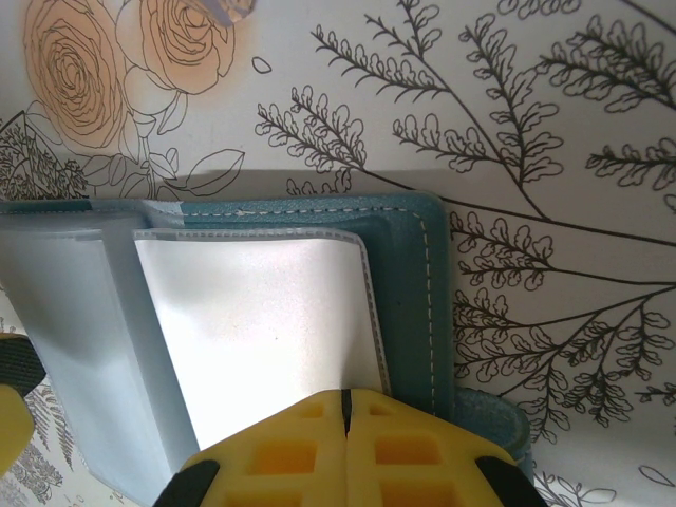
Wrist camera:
Q1. What's the length of the vector from pixel (286, 111) to pixel (244, 77) (centimetres)? No need to be exact. Spell it out.
A1. one centimetre

Q2. how far away is pixel (525, 400) from pixel (480, 62)
(Unit: centimetres) No need to be exact. Spell it out.
A2. six centimetres

Q3. What depth does the camera see pixel (525, 400) at (centimetres)? No need to be exact. Spell it out.
A3. eight centimetres

Q4. Report the point-to-point distance between pixel (519, 404) and pixel (340, 67). (Unit: centimetres) No need to be exact. Spell it out.
A4. seven centimetres

Q5. Need depth of pixel (547, 394) from the camera. (Unit: centimetres) No need to be exact. Spell it out.
A5. eight centimetres

Q6. Range to pixel (519, 404) (centimetres)? No need to be exact. Spell it out.
A6. eight centimetres

